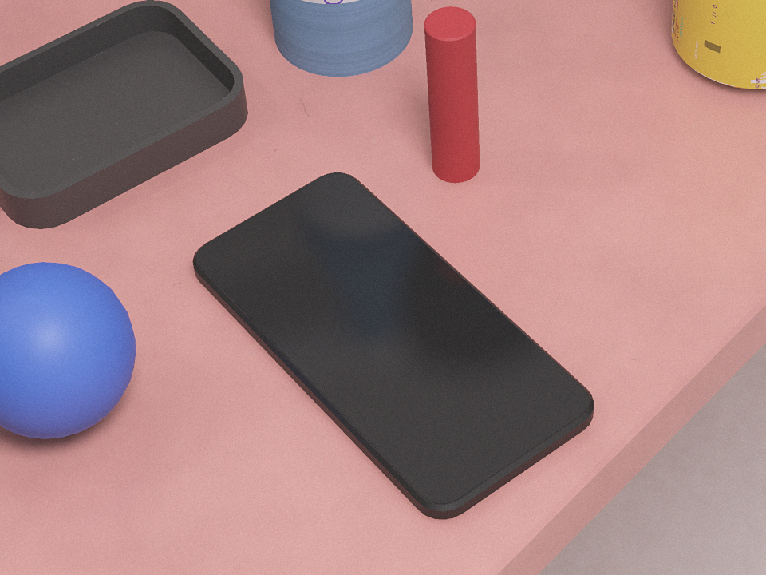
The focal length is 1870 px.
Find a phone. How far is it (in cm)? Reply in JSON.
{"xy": [394, 344], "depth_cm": 68.1}
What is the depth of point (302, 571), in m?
0.630
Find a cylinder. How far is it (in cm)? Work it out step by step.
Pixel: (452, 93)
Opposite edges: (428, 95), (477, 93)
Apparent size = sqrt((477 - 428)^2 + (95 - 93)^2) = 49 px
Physical size: about 1.9 cm
Depth = focal length * physical size / apparent size = 1870 * 1.9 / 49 = 72.5 cm
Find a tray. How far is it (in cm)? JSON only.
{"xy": [110, 111], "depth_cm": 77.9}
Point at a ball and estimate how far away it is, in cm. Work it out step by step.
Pixel: (61, 350)
Opposite edges: (67, 264), (67, 435)
Apparent size = 435 - 264 = 171 px
Physical size: about 5.9 cm
Depth = focal length * physical size / apparent size = 1870 * 5.9 / 171 = 64.5 cm
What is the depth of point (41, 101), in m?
0.786
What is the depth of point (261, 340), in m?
0.689
